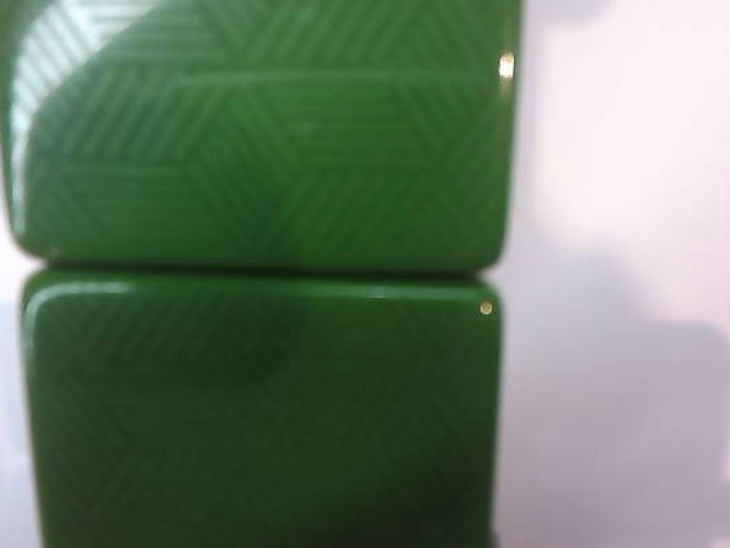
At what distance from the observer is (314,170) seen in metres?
0.052

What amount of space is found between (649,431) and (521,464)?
0.021m

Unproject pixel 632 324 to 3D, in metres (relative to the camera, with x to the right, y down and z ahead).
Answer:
(0.042, 0.008, 0.098)

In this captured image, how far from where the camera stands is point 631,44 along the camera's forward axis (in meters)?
0.091

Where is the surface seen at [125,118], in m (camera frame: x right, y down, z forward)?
(-0.020, -0.013, 0.052)

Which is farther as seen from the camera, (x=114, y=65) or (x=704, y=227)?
(x=704, y=227)

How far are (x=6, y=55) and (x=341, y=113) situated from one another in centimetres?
2.8

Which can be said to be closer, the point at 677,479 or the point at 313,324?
the point at 313,324

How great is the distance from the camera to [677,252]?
9.6 centimetres

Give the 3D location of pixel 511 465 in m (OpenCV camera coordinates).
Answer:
(0.025, 0.032, 0.103)

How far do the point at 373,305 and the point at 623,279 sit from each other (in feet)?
0.190

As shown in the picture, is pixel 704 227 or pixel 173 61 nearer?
pixel 173 61

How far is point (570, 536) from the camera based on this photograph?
0.105 m

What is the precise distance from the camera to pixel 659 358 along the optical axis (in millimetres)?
99

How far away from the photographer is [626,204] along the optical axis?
95 mm

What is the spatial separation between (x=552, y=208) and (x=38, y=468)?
7.6cm

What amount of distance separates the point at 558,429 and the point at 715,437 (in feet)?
0.083

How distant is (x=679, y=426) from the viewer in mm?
100

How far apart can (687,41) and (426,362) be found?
0.068 meters

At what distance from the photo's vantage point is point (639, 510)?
0.103 metres

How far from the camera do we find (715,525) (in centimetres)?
10.3
